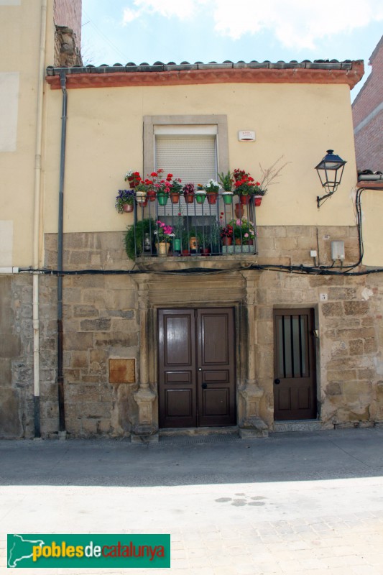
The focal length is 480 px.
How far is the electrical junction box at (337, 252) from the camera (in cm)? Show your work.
Edge pixels: (337, 240), (338, 261)
Actual span: about 34.1 cm
Apparent span = sqrt((338 - 337)^2 + (261 - 240)^2) = 21 px
Distance from the camera = focal length * actual span / apparent span = 480 * 34.1 / 21 = 779.4 cm
